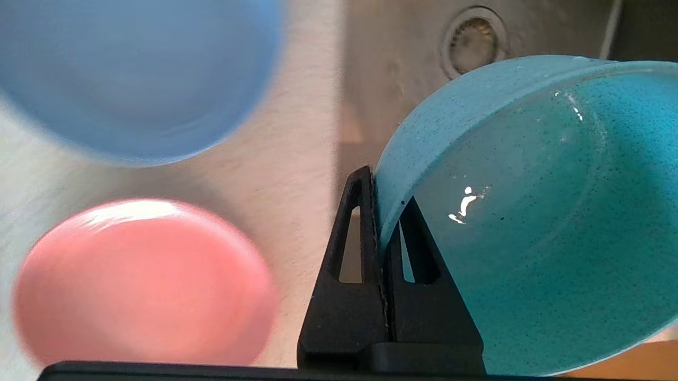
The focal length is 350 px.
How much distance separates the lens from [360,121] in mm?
521

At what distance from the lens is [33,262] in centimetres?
24.4

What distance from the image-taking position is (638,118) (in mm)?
121

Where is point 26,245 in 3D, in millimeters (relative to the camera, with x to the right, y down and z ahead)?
(-244, 40, 264)

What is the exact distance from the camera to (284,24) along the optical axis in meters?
0.269

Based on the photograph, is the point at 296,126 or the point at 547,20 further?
the point at 547,20

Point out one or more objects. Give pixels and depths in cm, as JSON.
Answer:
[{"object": "pink plate", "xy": [137, 280], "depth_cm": 28.7}, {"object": "light-blue plate", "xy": [133, 73], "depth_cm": 25.2}, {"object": "teal-blue bowl", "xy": [535, 212], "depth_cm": 16.2}]

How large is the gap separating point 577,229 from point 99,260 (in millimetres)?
325

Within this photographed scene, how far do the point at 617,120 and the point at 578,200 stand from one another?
40mm

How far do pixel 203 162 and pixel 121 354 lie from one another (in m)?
0.188

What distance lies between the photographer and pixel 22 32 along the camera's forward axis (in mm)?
224

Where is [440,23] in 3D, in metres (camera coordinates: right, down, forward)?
(0.150, -0.259, 0.522)

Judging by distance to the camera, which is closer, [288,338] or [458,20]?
[288,338]

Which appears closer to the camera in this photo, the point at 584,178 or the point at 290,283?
the point at 584,178

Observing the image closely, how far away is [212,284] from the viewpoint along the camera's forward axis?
11.95 inches

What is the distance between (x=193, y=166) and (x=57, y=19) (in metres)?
0.129

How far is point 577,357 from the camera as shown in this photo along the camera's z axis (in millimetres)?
133

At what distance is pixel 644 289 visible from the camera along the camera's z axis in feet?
0.436
